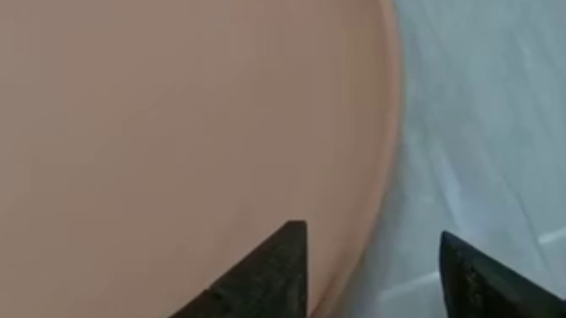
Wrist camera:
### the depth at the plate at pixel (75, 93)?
170 millimetres

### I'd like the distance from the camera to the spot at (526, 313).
68 millimetres

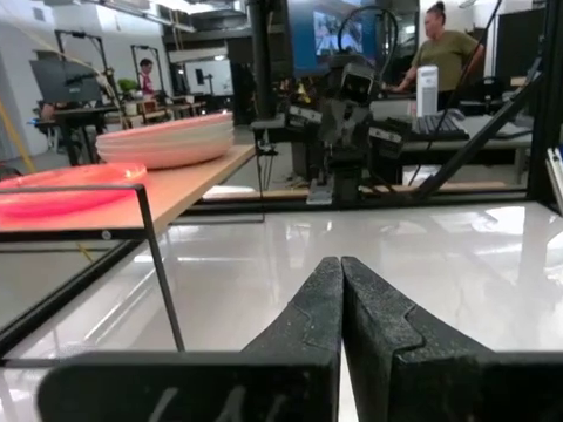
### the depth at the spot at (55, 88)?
3388 millimetres

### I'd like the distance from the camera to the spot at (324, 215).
722 millimetres

